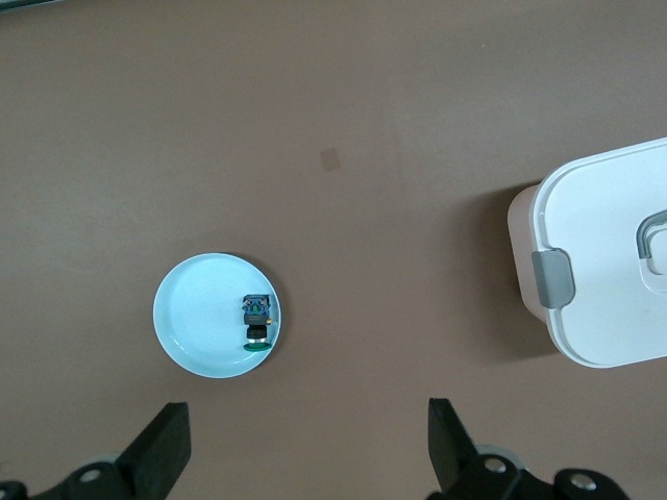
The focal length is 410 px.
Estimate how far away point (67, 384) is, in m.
0.614
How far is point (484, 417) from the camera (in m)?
0.613
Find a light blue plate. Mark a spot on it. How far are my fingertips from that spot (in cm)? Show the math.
Where the fingertips would meet: at (311, 407), depth ~ 16.4 cm
Light blue plate: at (198, 313), depth ~ 59.8 cm
Ahead = object depth - fingertip depth = 59.8 - 16.4 = 43.4 cm
Right of the fingertips ~ -19.5 cm
Down from the fingertips ~ 2.5 cm
Distance = sqrt(ahead**2 + right**2 + down**2) = sqrt(43.4**2 + (-19.5)**2 + 2.5**2) = 47.6 cm
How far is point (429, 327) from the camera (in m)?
0.599
